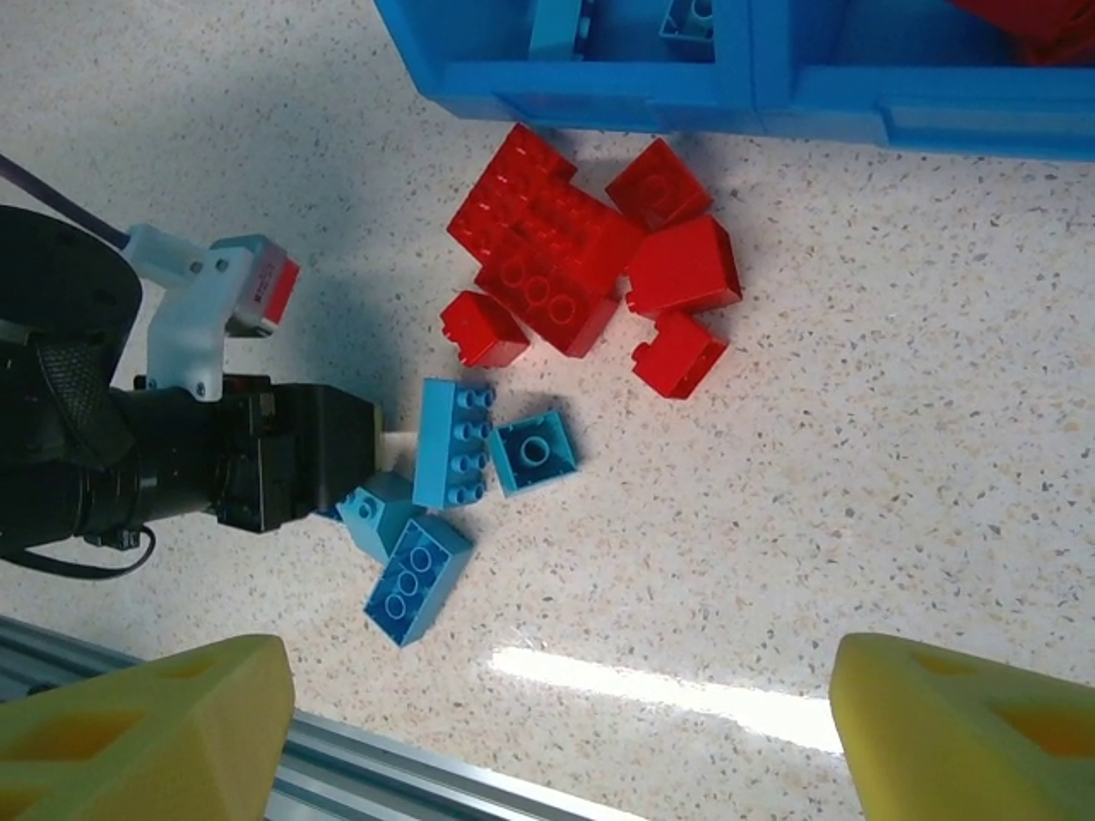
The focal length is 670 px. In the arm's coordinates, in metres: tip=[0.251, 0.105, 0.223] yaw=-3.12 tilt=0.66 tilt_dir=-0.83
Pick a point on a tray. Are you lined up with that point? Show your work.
Tray: at (753, 94)
Spot straight below the gripper: (787, 507)
Error right in the image ~ 0.000 m
Error up in the image ~ 0.149 m
Image right, in the arm's axes = (cos(yaw), sin(yaw)) = (cos(-3.12), sin(-3.12)) = (-1.000, -0.022)
Image up, in the arm's axes = (-sin(yaw), cos(yaw)) = (0.022, -1.000)
Move = error right * image right + error up * image up = 0.000 * (-1.000, -0.022) + 0.149 * (0.022, -1.000) = (0.003, -0.149) m
Goal = tip + move = (0.251, 0.105) + (0.003, -0.149) = (0.254, -0.044) m
Distance to move = sqrt(0.003**2 + (-0.149)**2) = 0.149 m
Lined up (within 0.02 m)? 0.149 >= 0.02, so no
